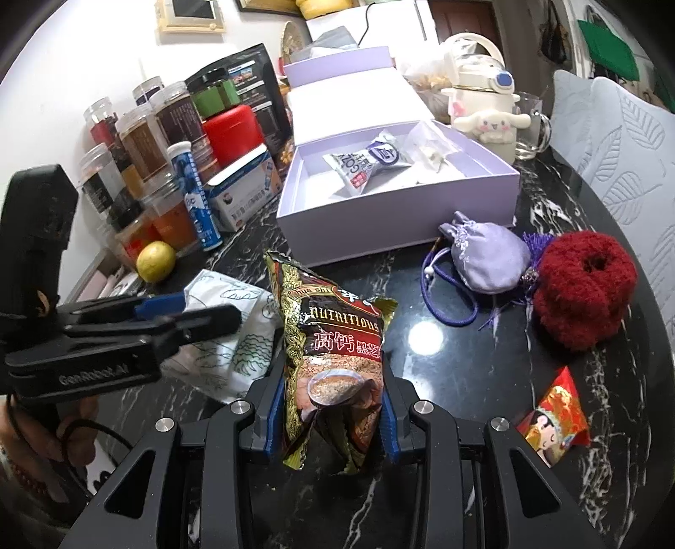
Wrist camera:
<question>Seen from the camera, which is farther off, the point at (x=371, y=434) or the point at (x=436, y=219)?</question>
<answer>It would be the point at (x=436, y=219).</answer>
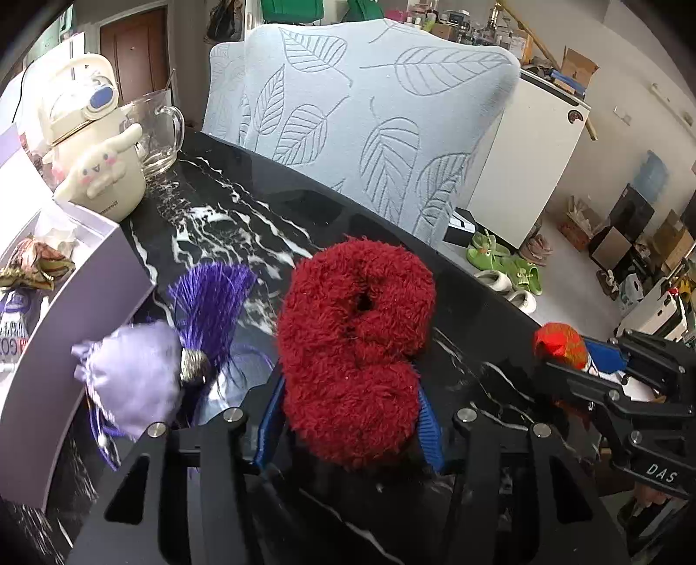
<question>Seen from the camera, which is farther off, the point at (x=472, y=141) or the point at (x=214, y=101)?</question>
<answer>It would be the point at (x=214, y=101).</answer>
